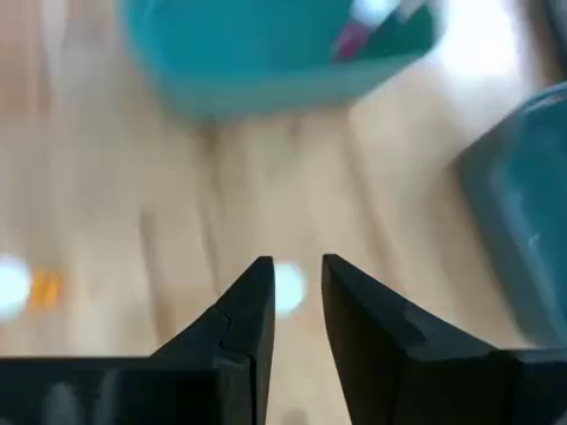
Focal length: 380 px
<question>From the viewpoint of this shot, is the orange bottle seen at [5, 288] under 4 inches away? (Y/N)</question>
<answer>N</answer>
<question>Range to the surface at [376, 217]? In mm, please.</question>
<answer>296 millimetres</answer>
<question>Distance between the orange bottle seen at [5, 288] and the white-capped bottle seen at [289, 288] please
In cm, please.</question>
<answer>16.7 centimetres</answer>
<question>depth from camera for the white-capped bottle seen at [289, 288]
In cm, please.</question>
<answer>26.9 centimetres</answer>
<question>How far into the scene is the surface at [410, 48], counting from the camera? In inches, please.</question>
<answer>10.6 inches</answer>
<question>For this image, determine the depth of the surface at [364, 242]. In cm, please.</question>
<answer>28.9 centimetres</answer>
